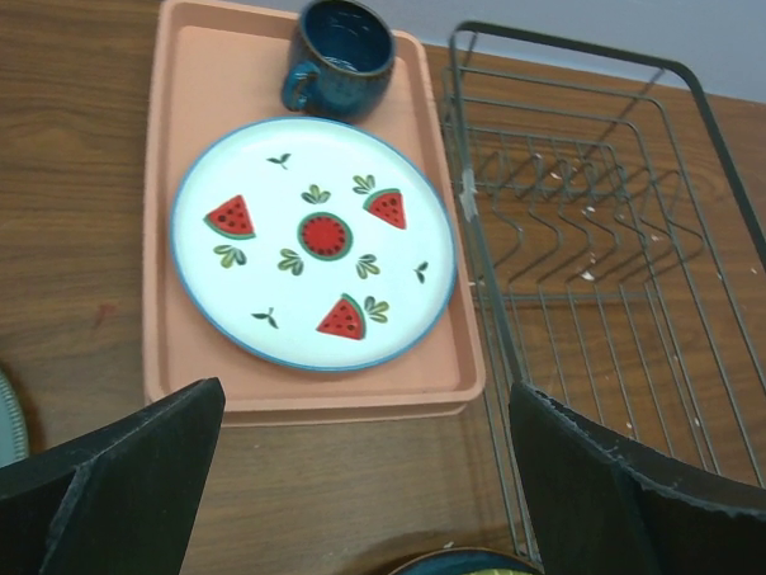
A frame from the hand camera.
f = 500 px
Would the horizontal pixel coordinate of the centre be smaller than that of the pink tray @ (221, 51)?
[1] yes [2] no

2

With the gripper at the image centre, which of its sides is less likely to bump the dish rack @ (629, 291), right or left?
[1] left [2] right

1

